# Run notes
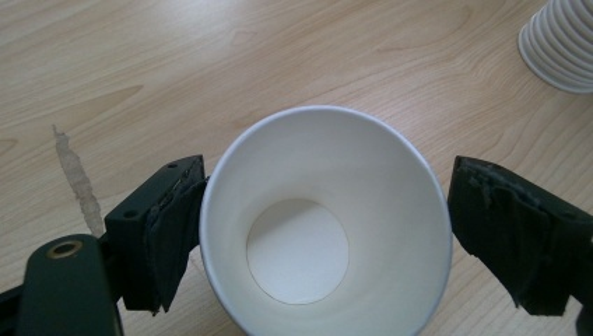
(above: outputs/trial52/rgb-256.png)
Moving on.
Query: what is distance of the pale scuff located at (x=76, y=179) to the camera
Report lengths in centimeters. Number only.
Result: 15.9
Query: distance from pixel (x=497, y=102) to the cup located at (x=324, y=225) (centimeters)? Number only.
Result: 15.9
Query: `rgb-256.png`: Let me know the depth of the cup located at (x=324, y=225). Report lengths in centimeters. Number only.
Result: 14.4
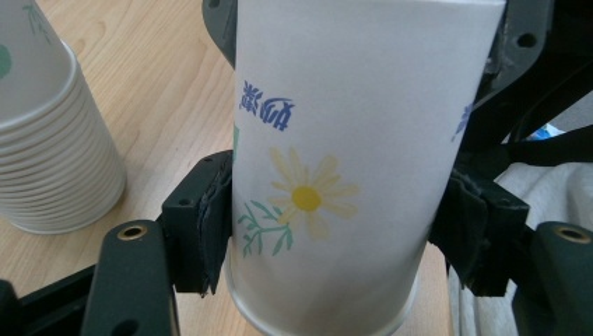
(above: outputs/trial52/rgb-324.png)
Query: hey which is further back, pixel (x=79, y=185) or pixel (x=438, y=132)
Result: pixel (x=79, y=185)
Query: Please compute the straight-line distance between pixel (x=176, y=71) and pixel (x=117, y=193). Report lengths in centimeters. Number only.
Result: 14.0
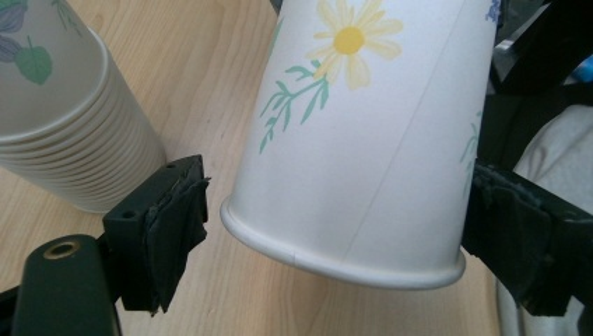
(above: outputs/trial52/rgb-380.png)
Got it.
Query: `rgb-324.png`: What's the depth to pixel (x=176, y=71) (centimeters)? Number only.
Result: 28.8
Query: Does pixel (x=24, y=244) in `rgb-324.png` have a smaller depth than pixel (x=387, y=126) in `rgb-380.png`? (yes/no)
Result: no
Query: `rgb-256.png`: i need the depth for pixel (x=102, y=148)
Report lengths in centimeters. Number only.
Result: 16.7
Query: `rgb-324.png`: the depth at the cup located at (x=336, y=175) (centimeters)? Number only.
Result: 6.2
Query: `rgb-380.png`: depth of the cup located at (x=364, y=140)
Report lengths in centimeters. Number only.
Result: 6.2
